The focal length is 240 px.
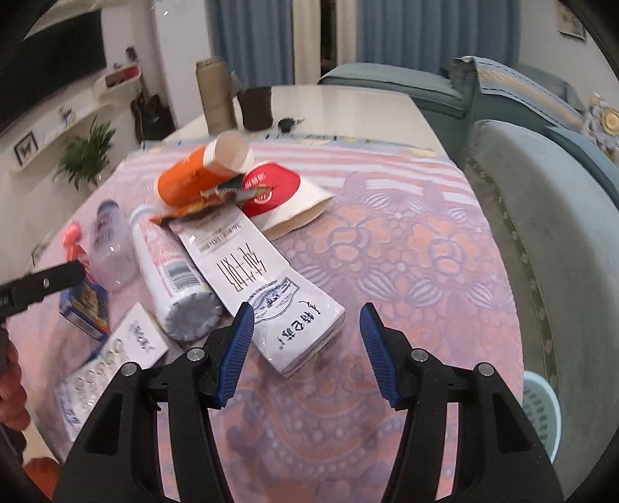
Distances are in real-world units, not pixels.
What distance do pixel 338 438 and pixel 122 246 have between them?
0.248 metres

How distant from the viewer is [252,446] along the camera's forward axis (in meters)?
0.111

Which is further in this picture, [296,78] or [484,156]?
[296,78]

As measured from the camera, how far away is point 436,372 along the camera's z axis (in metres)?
0.069

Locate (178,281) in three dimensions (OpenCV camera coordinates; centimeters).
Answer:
(-8.6, 2.0, 14.0)

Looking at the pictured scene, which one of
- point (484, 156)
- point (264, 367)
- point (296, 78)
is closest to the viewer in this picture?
point (264, 367)

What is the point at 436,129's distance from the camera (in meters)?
0.943

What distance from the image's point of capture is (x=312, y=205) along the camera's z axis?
0.227m

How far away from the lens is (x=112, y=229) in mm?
190

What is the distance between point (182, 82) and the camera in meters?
1.454

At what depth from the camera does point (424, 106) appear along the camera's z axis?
34.38 inches

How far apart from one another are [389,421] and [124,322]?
7.79 inches

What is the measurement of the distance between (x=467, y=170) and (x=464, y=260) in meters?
0.916

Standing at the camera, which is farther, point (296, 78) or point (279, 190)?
point (296, 78)

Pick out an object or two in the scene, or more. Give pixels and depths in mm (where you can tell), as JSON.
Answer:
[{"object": "tan flask", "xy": [214, 94], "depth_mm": 396}, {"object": "light blue trash basket", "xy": [541, 410]}, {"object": "white pouch", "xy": [263, 286], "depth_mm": 155}, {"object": "teal sofa", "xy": [561, 232]}, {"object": "red-white paper bag", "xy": [282, 193], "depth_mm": 230}]

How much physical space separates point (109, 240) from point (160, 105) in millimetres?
2232

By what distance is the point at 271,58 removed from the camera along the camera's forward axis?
5.345 feet

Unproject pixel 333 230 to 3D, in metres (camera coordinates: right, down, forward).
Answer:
(0.024, -0.021, 0.234)
